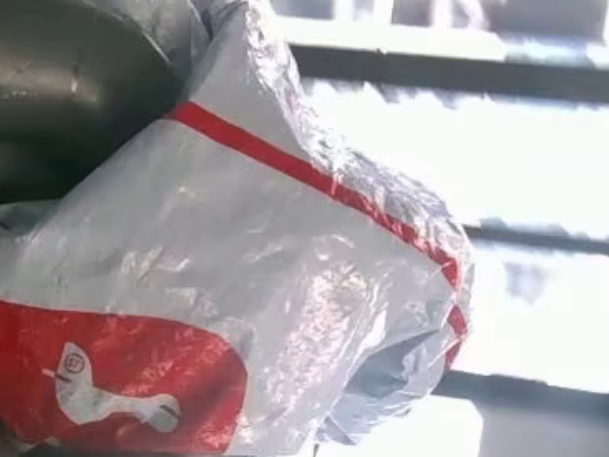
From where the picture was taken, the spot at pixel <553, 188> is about 253 cm away.
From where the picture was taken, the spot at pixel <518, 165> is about 254 cm away.
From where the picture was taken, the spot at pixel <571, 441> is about 251 cm away.
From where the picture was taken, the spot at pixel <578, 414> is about 251 cm away.
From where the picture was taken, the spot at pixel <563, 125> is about 253 cm away.
